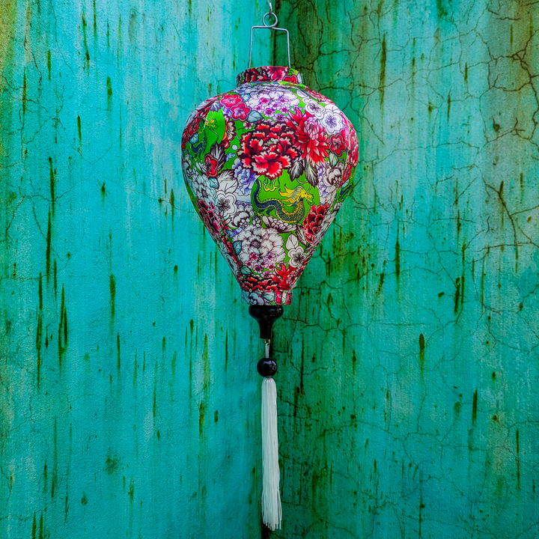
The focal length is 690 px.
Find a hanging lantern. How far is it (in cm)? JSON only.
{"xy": [267, 203], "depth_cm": 103.6}
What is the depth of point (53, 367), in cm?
114.3
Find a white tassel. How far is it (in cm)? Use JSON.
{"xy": [269, 457], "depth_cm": 116.9}
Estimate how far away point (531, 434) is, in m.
1.377
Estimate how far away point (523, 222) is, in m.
1.376
